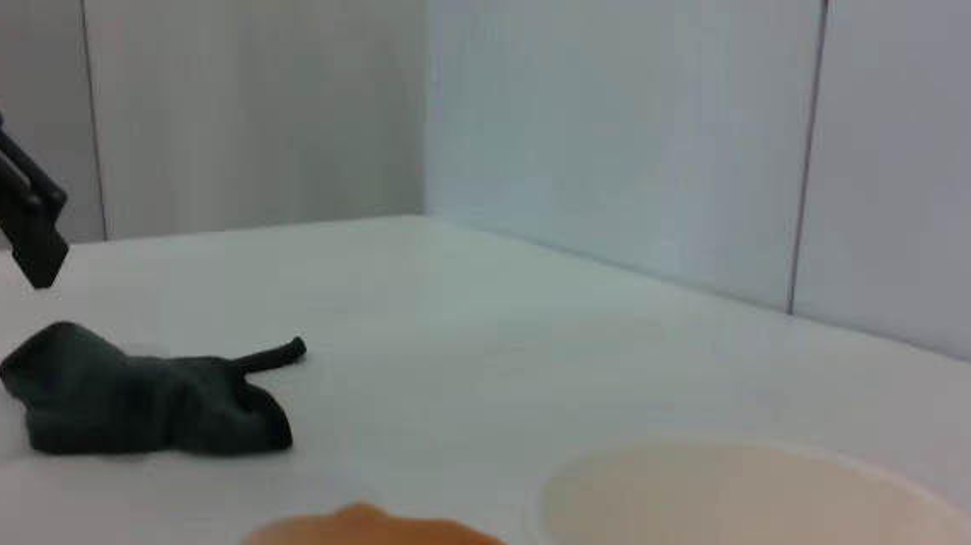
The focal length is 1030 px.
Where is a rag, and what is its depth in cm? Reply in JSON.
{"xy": [138, 399], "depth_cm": 39.0}
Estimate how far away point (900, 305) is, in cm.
54.6
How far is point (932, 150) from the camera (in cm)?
52.1
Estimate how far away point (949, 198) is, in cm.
51.7
